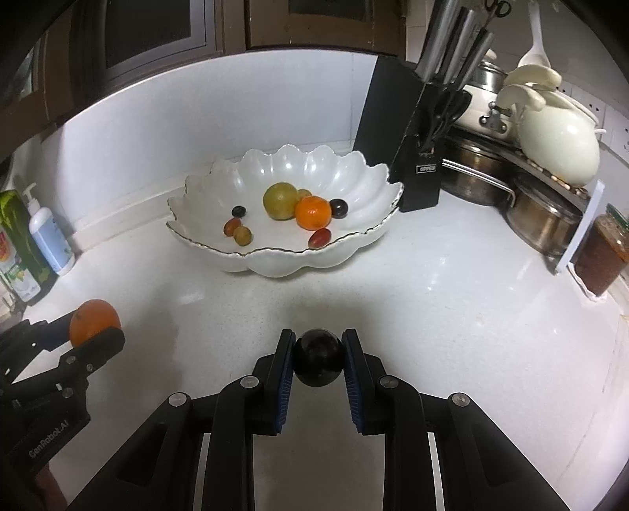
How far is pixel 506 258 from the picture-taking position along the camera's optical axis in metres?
0.272

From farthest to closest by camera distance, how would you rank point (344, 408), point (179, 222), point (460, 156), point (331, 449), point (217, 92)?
point (460, 156)
point (217, 92)
point (179, 222)
point (344, 408)
point (331, 449)

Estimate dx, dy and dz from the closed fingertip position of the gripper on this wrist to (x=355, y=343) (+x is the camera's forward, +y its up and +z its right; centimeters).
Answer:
(-2.7, 0.4, 1.6)

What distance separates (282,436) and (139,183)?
428mm

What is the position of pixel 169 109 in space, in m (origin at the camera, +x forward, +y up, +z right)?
(0.263, 0.251, -0.232)

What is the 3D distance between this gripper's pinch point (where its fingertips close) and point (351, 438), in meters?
0.087

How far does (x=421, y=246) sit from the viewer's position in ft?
0.948

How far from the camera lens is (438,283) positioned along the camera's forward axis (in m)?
0.244

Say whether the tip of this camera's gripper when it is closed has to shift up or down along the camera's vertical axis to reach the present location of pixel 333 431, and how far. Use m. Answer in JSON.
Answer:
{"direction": "down", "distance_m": 0.079}

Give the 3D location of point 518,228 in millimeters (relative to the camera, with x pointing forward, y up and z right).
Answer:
(306, 71, 344)

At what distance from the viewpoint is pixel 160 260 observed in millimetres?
281

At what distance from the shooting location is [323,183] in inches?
14.43

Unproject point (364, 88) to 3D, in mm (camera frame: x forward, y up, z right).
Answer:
(360, 345, 88)

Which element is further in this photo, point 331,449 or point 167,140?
point 167,140

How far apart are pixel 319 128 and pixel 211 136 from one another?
0.636ft

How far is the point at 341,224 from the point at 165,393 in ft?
0.890

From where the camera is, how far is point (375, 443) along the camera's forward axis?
13.7 cm

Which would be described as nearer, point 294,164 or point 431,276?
point 431,276

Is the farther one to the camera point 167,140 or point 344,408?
point 167,140

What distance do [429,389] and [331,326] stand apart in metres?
0.101

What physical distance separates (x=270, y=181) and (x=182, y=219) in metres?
0.170

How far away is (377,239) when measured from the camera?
0.976 feet

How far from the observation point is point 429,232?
1.019 feet

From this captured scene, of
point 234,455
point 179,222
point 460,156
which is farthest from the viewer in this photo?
point 460,156

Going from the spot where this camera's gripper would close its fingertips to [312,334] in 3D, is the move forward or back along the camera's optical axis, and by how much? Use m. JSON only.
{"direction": "back", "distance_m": 0.020}

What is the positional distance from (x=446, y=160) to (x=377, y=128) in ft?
0.442

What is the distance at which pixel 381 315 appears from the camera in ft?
0.715
